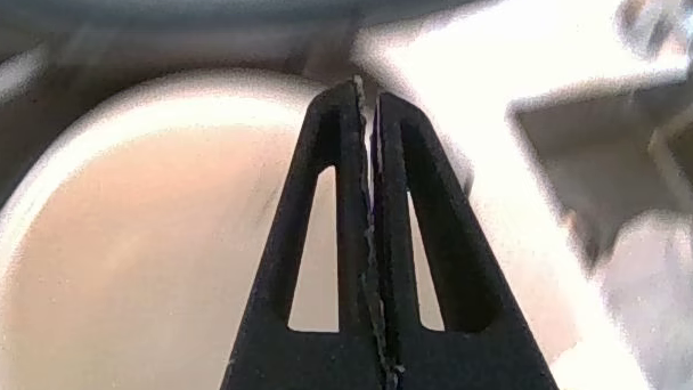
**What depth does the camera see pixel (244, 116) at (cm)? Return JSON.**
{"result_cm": 37.6}

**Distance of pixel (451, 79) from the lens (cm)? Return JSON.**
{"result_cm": 70.9}

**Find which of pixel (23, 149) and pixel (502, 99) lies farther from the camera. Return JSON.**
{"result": "pixel (502, 99)"}

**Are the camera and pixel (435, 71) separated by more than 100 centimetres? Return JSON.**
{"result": false}

